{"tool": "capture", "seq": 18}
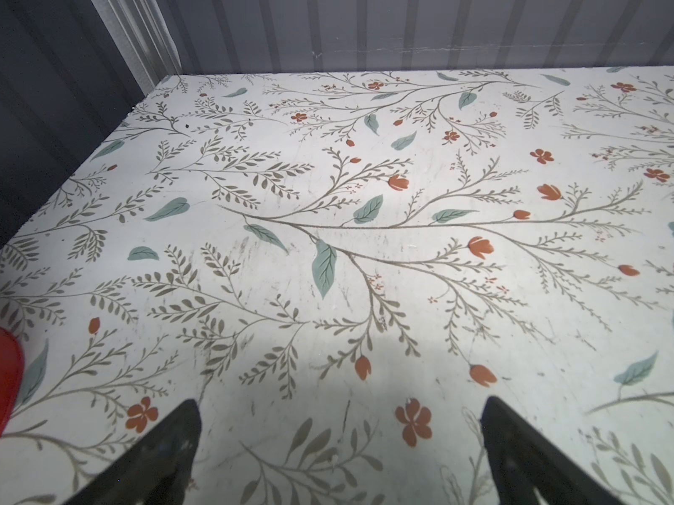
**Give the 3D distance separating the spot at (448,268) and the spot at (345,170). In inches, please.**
Around 4.3 inches.

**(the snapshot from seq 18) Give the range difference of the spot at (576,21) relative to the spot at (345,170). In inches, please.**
Around 3.2 inches.

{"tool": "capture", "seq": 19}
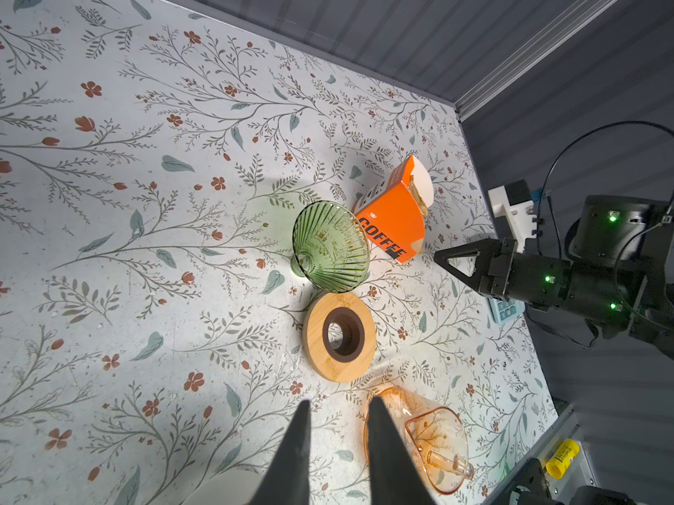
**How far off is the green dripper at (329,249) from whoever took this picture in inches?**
Around 13.9 inches.

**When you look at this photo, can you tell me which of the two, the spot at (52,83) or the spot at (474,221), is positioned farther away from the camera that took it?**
The spot at (474,221).

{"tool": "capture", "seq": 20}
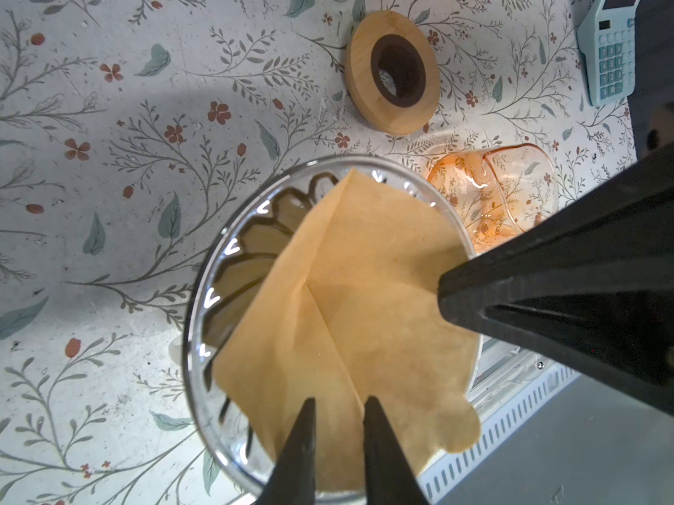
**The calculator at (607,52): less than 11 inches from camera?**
No.

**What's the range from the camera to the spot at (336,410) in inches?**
Around 4.1 inches.

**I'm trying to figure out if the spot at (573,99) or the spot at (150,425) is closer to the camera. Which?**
The spot at (150,425).

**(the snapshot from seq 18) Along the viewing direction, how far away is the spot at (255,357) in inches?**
Around 5.8 inches.

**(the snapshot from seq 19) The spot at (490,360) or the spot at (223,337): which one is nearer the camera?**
The spot at (223,337).

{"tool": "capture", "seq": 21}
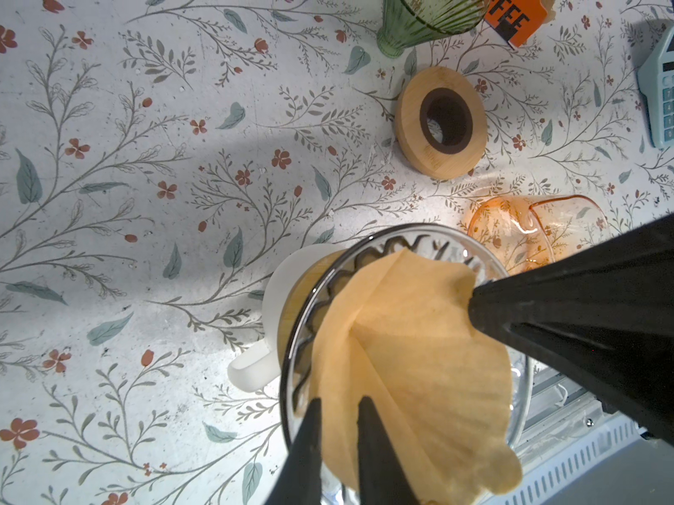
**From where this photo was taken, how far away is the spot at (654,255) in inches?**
Around 3.2 inches.

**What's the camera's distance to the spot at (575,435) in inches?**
Around 13.3 inches.

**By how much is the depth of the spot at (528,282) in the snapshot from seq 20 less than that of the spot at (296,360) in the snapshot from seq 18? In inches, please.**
2.4 inches.

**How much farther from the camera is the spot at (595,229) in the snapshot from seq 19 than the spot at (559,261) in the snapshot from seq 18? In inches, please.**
4.7 inches.

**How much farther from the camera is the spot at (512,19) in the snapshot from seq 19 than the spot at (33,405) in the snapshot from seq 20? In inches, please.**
15.3 inches.

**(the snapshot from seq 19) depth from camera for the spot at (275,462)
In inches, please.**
Around 2.7 inches.

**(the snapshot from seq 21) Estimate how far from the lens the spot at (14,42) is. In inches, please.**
Around 7.8 inches.

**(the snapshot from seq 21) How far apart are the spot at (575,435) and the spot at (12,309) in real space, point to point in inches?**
Around 21.7 inches.

